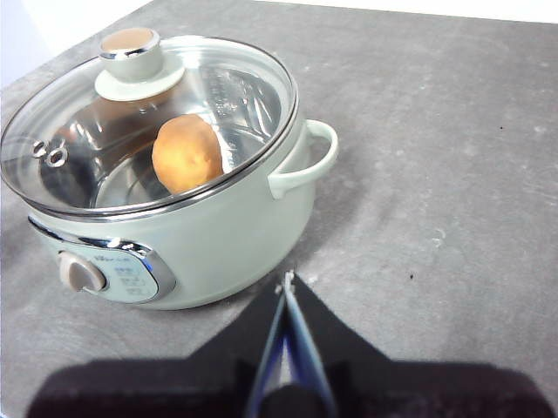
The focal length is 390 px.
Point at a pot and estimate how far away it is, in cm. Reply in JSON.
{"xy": [219, 234], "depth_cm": 28.0}
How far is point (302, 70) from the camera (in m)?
0.615
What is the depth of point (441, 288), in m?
0.335
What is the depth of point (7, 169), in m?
0.296
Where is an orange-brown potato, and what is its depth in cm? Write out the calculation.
Pixel: (187, 154)
Opposite edges: (152, 166), (217, 140)
Apparent size = sqrt((217 - 152)**2 + (166 - 140)**2) = 70 px
Actual size ~ 6.3 cm
Depth = focal length * actual size / apparent size = 390 * 6.3 / 70 = 35.1 cm
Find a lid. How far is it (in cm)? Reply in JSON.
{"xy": [131, 122], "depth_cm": 40.3}
